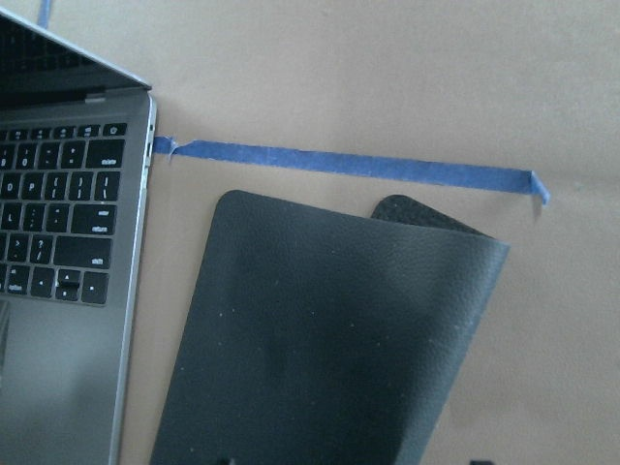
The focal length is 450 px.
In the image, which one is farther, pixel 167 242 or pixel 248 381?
pixel 167 242

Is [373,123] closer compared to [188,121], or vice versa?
[373,123]

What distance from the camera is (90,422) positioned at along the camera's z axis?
23.6cm

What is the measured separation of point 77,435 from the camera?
0.781 feet

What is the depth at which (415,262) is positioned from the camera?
18.8 cm

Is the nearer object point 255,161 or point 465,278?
point 465,278

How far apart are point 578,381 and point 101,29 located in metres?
0.312

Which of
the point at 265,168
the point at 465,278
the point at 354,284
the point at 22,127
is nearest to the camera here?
the point at 465,278

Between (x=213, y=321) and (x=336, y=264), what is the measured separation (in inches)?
2.76

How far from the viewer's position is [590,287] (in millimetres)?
173

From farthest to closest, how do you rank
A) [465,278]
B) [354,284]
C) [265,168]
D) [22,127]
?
[22,127] → [265,168] → [354,284] → [465,278]

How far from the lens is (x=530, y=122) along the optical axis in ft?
0.615

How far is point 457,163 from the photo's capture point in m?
0.195

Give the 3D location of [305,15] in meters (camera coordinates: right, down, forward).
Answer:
(-0.003, -0.110, 0.229)

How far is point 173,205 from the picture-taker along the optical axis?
9.55 inches

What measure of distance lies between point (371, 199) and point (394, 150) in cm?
2.4

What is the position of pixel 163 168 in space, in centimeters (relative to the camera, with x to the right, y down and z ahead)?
(-8.2, -3.5, 24.8)

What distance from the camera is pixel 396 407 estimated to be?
0.596ft

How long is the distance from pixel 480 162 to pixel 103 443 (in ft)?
0.760

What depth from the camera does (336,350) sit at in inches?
7.72

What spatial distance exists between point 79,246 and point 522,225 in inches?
8.93

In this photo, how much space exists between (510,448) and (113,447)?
190 millimetres

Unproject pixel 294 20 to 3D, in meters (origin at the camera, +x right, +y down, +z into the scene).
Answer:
(-0.009, -0.108, 0.231)
